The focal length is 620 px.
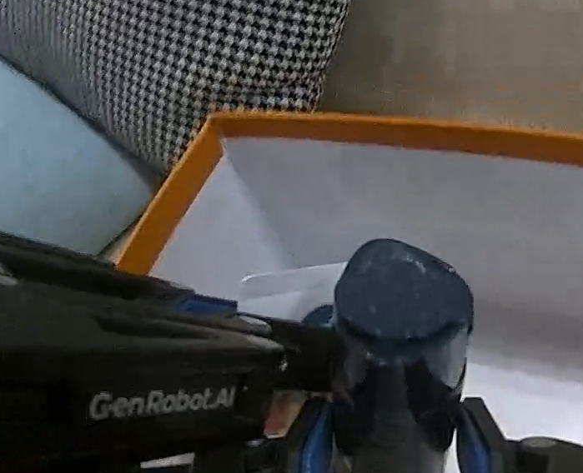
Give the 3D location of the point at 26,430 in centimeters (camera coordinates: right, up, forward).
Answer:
(-3.6, -2.5, 7.6)

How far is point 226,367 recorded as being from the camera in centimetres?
9.9

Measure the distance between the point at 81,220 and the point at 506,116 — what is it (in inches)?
9.70

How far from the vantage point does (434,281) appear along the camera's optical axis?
4.23 inches

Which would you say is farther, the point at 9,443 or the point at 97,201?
the point at 97,201

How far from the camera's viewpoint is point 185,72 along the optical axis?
0.308m

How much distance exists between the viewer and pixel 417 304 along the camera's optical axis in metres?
0.104

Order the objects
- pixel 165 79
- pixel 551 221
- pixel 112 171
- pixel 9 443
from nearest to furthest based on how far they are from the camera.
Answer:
pixel 9 443
pixel 551 221
pixel 165 79
pixel 112 171

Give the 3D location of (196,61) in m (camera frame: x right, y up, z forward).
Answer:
(-0.049, 0.087, 0.302)

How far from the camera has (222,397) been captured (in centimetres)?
9.8

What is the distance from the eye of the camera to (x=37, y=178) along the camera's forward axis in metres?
0.353

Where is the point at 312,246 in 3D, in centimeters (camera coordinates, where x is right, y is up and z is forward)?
(0.8, -0.4, 24.1)

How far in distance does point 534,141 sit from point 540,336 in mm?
98

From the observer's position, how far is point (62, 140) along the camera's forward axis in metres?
0.372

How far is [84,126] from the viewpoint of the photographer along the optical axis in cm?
38.3

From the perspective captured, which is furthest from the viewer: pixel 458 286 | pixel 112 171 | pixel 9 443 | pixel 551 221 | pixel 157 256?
pixel 112 171

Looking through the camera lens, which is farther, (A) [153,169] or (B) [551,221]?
(A) [153,169]

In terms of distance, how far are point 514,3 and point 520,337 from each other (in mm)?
164

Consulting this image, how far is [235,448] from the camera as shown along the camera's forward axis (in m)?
0.096

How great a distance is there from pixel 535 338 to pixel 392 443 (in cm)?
13.3

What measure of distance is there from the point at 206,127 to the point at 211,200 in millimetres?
25

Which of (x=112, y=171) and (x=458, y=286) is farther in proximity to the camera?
(x=112, y=171)

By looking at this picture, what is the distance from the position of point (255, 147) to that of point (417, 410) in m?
0.123
